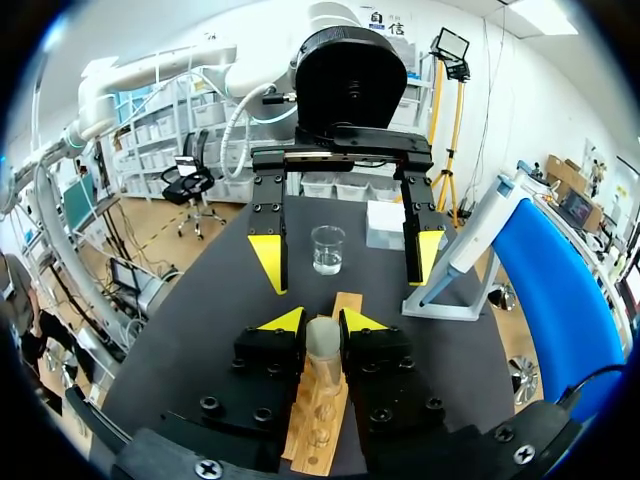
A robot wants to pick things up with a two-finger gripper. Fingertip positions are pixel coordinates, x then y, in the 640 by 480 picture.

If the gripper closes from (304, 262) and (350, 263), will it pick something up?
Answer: No

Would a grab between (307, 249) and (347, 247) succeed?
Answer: Yes

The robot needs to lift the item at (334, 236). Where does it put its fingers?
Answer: [[306, 247], [348, 248]]

